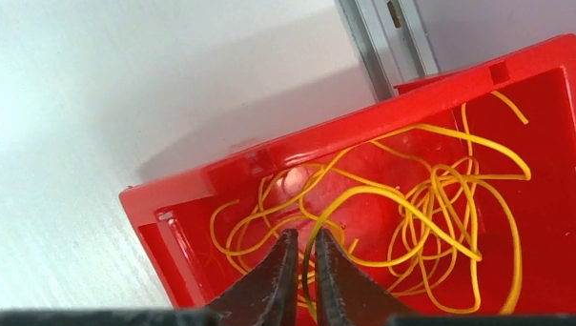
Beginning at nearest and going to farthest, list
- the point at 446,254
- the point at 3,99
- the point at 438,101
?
the point at 438,101, the point at 3,99, the point at 446,254

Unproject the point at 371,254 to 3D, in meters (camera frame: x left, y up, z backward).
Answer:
(-0.044, -0.048, -0.214)

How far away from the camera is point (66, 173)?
0.637 ft

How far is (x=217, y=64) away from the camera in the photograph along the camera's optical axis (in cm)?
20.1

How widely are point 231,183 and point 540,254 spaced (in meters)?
0.151

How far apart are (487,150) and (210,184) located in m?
0.137

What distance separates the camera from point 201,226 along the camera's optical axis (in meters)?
0.186

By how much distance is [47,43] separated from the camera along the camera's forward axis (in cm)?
18.9

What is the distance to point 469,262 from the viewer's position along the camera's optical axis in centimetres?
21.2

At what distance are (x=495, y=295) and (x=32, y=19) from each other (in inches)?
9.69

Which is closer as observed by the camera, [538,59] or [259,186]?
[538,59]

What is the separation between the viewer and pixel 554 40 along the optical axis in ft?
0.480

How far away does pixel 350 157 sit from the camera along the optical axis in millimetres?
204

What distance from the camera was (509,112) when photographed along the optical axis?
0.174m

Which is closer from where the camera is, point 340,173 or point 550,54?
point 550,54

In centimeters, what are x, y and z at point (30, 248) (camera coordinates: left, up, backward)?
(11.9, -4.0, -19.4)

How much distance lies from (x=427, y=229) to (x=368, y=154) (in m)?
0.049

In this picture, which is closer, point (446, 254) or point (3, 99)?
point (3, 99)

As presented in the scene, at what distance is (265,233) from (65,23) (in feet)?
0.427

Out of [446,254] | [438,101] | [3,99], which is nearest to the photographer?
[438,101]

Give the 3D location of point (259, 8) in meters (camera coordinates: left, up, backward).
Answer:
(0.013, 0.074, -0.203)

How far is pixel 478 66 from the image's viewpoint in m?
0.144

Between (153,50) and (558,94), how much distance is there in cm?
17.2
